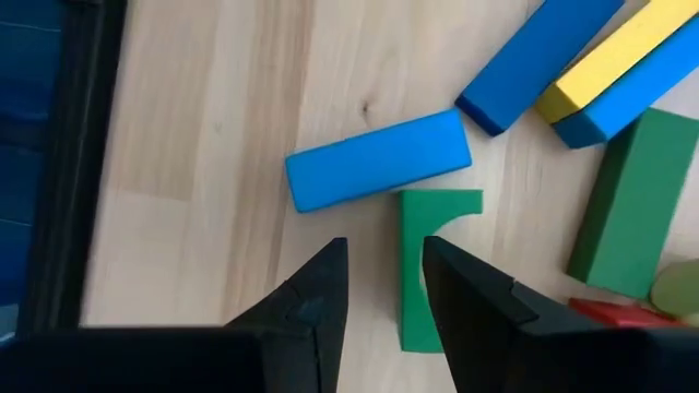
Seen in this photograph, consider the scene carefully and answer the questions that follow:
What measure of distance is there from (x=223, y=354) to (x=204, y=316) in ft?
0.477

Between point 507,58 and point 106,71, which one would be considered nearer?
point 507,58

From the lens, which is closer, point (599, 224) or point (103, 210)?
point (599, 224)

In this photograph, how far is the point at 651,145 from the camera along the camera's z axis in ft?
0.453

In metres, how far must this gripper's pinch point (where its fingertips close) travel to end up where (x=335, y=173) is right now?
0.049

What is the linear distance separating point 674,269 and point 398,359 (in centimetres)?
12.3

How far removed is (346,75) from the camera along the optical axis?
16.1 centimetres

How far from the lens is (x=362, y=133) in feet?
0.526

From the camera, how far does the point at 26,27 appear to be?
0.170 m

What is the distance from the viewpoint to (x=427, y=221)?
137mm

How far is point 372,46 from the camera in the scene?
0.161 metres

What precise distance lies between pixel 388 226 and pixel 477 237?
0.130ft

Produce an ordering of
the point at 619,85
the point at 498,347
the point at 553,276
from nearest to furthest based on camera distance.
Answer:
1. the point at 498,347
2. the point at 619,85
3. the point at 553,276

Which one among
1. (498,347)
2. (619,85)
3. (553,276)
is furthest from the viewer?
(553,276)

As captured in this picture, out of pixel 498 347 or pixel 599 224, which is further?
pixel 599 224

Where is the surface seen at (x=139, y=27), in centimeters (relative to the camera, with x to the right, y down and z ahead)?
(-10.1, -8.1, 16.9)

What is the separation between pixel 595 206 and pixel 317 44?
141mm

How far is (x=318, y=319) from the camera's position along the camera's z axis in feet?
0.201

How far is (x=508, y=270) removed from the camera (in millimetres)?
155

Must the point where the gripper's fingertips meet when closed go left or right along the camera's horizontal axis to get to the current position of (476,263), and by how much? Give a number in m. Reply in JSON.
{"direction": "right", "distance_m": 0.019}

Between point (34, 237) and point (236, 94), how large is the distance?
0.386 feet

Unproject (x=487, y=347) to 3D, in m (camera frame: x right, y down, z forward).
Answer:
(0.026, 0.028, 0.065)

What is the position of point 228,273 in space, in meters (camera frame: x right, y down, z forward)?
(-0.055, 0.036, 0.163)

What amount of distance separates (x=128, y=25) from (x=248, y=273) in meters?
0.133

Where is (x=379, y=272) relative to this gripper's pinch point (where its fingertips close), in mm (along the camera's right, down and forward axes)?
(3, 16, 50)

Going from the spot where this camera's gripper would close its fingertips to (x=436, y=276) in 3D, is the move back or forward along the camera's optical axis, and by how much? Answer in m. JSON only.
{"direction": "back", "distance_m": 0.018}

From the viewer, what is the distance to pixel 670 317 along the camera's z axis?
136 millimetres
